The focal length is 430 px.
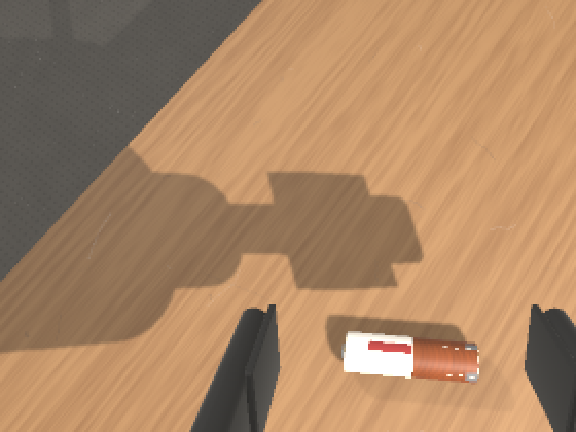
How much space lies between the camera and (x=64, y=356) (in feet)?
0.668

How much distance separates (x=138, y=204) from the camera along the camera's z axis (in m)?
0.216

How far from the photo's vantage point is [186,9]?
1.081 metres

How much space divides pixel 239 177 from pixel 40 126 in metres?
1.015

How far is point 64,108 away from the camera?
1.061 meters

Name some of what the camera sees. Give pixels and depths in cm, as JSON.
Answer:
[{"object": "battery", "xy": [410, 356], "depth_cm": 16.3}]

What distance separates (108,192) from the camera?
0.723 feet

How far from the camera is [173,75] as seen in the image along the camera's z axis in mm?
1035

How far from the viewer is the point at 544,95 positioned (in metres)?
0.191

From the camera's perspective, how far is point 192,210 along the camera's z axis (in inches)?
8.26

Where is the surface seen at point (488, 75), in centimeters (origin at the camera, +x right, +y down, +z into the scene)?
(10.1, -7.1, 19.9)

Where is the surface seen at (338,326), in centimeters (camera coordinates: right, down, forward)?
(2.2, 4.4, 18.5)
